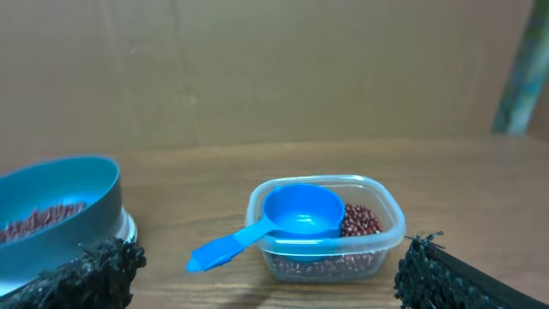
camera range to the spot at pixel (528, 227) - 35 centimetres
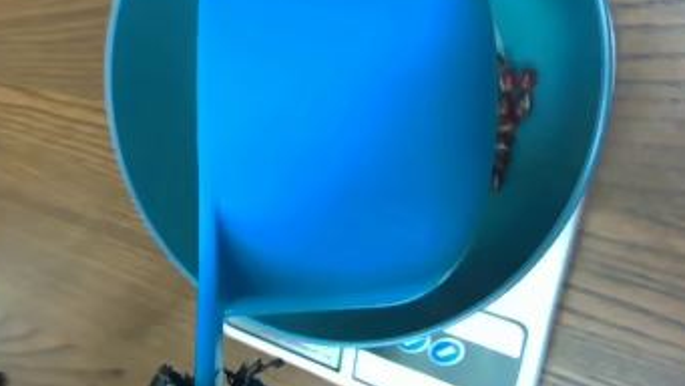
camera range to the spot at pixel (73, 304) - 40 centimetres
